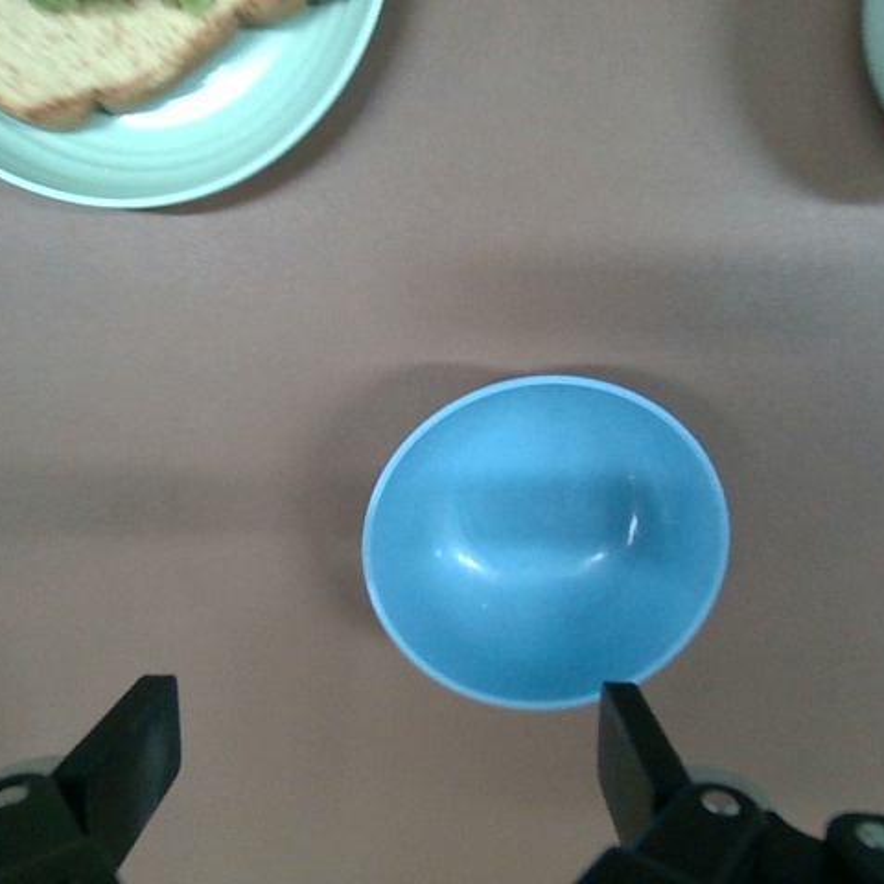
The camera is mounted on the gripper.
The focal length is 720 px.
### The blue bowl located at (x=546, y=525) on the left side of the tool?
no

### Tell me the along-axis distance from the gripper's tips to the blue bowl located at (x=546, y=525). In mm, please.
158

